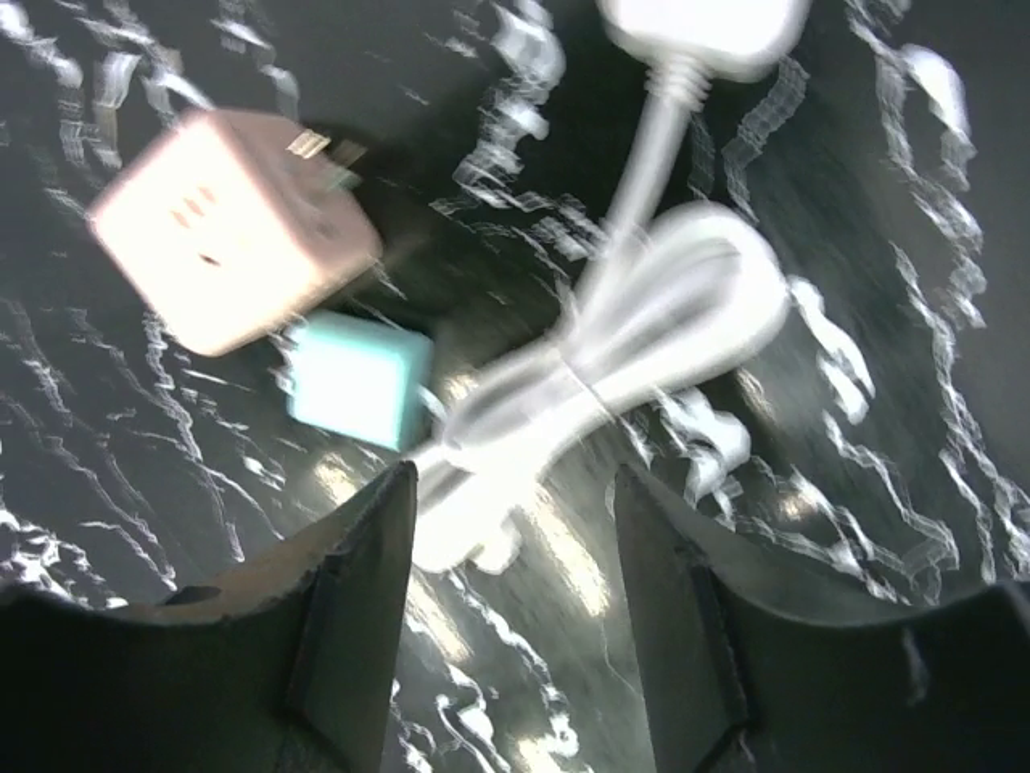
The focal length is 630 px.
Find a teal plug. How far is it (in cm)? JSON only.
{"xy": [359, 371], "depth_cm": 22.5}
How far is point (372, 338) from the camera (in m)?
0.228
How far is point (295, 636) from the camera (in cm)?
7.1
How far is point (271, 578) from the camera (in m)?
0.081
